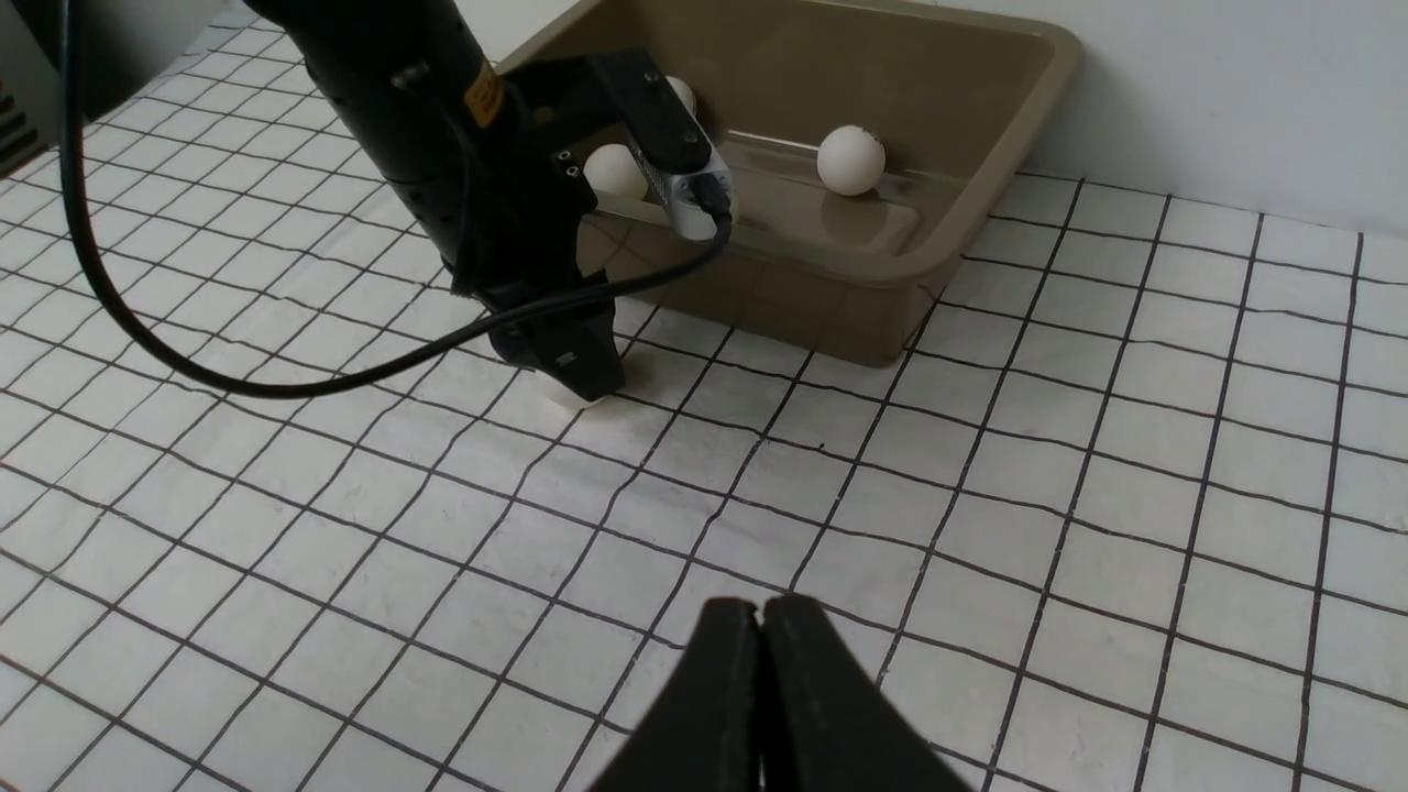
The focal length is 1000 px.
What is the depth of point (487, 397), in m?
0.539
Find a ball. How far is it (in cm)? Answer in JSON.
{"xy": [853, 152], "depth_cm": 59.3}
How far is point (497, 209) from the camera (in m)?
0.392
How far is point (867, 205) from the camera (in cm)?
60.7
